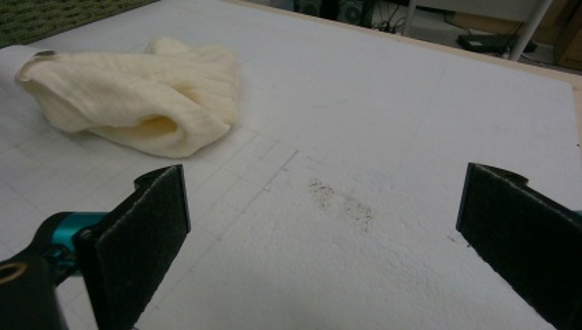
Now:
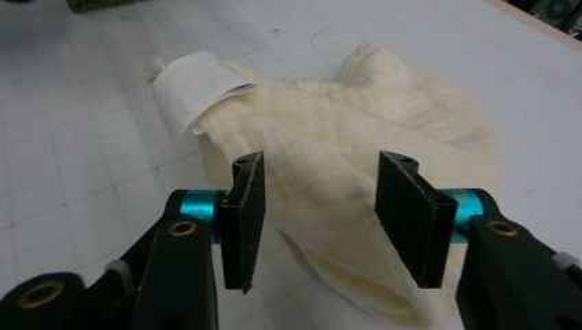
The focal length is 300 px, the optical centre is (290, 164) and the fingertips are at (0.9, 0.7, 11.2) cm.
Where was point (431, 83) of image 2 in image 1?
[199, 47]
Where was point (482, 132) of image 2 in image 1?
[222, 57]
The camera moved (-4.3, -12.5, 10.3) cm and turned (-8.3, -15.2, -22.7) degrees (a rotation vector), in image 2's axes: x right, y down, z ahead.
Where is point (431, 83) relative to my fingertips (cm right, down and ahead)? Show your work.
Same point in image 1: (199, 47)
Lens distortion: small
Corrected for the turn = (199, 47) rotated by (8.3, 15.2, 22.7) degrees = (339, -14)
Disparity in y = -14 − 83 = -97 px
Pixels from centre = -14 − 164 = -178 px
Depth = (focal length × move down − pixels from centre × move ahead) / disparity = (300 × (-12.5) − (-178) × 10.3) / (-97) = (-3750 − (-1833.4)) / (-97) = -1916.6 / (-97) = 19.8 cm
Right of the camera = (x − centre x) × depth / focal length = (431 − 290) × 19.8 / 300 = 9.3 cm
Down from the camera = (y − centre y) × depth / focal length = (83 − 164) × 19.8 / 300 = -5.3 cm
From the fingertips = (right, down, depth) − fingertips = (9.3, -5.3, 19.8) − (0.9, 0.7, 11.2) = (8.4, -6.0, 8.6) cm
Would the fingertips close on that exact spot? no
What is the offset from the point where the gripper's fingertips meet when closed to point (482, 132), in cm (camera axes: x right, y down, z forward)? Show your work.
Same point in image 1: (222, 57)
Lens distortion: small
Corrected for the turn = (222, 57) rotated by (8.3, 15.2, 22.7) degrees = (357, 3)
Disparity in y = 3 − 132 = -129 px
Pixels from centre = 3 − 164 = -161 px
Depth = (focal length × move down − pixels from centre × move ahead) / disparity = (300 × (-12.5) − (-161) × 10.3) / (-129) = (-3750 − (-1658.3)) / (-129) = -2091.7 / (-129) = 16.2 cm
Right of the camera = (x − centre x) × depth / focal length = (482 − 290) × 16.2 / 300 = 10.4 cm
Down from the camera = (y − centre y) × depth / focal length = (132 − 164) × 16.2 / 300 = -1.7 cm
From the fingertips = (right, down, depth) − fingertips = (10.4, -1.7, 16.2) − (0.9, 0.7, 11.2) = (9.5, -2.4, 5.0) cm
Would the fingertips close on that exact spot? no
